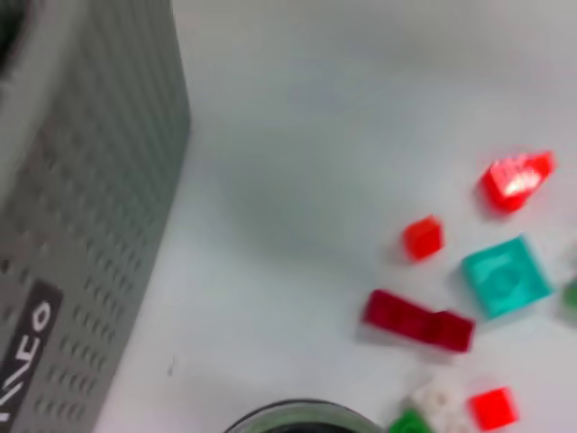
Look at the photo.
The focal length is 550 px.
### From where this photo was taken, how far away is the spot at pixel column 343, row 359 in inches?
10.3 in.

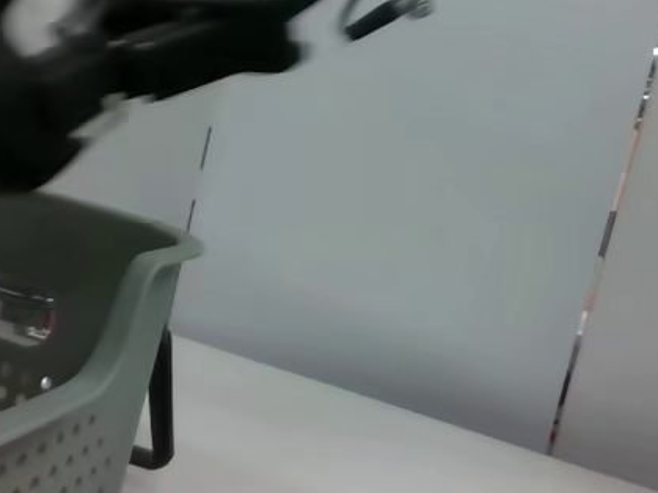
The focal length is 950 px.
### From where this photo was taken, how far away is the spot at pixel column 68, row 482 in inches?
11.6 in.

